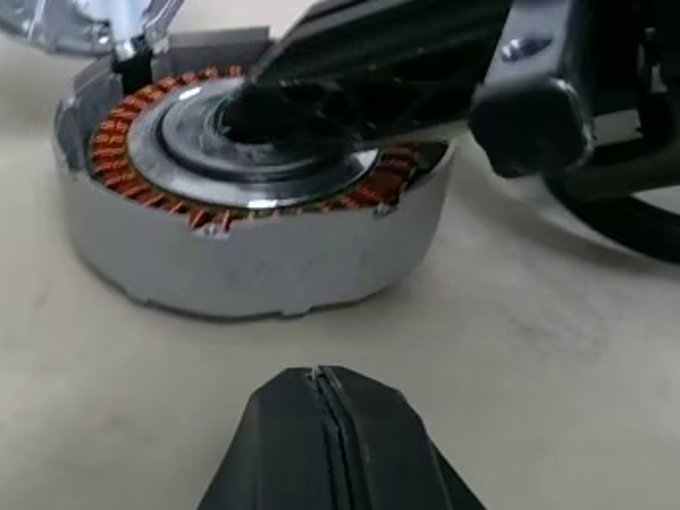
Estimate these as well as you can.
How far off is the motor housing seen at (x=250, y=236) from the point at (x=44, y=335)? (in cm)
About 5.1cm, straight-line.

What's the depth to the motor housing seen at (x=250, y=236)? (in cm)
The depth is 15.2cm.

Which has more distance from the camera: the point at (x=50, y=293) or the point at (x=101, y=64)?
It's the point at (x=101, y=64).

